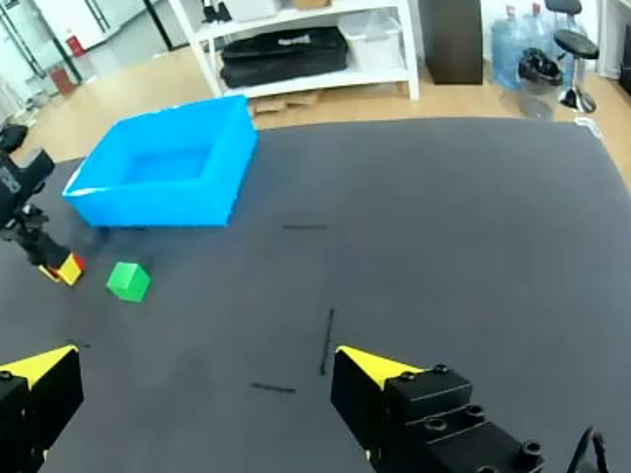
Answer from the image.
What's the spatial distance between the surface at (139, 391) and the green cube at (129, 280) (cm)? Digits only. 11.4
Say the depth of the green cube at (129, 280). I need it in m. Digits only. 0.312
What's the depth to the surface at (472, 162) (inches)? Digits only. 14.7
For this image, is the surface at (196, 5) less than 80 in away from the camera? no
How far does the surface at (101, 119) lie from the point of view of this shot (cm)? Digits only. 230.2
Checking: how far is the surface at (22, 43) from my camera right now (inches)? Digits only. 97.5
